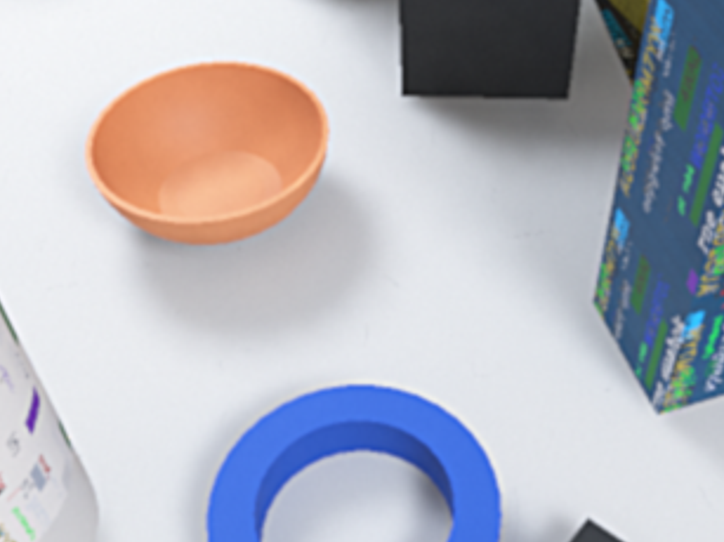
Input: In this photo, does the point at [545, 420] lie less than 30 inches from the point the shot was taken from?
Output: yes
Input: How far is the point at [475, 394] from where the picture was taken in inches? Use a full sentence.
Output: From where the picture was taken, the point at [475, 394] is about 17.6 inches away.
Input: In the actual world, the point at [29, 375] is how far from the point at [541, 404] in inches? Use a full sentence.
Output: The segment joining the point at [29, 375] and the point at [541, 404] has a length of 8.3 inches.
Input: With the point at [29, 375] as zero, what's the depth of the point at [541, 404] in inches? Use a full sentence.
Output: The extra depth of the point at [541, 404] over the point at [29, 375] is 3.6 inches.
Input: the camera and the point at [100, 488] less than 20 inches apart?
Output: yes
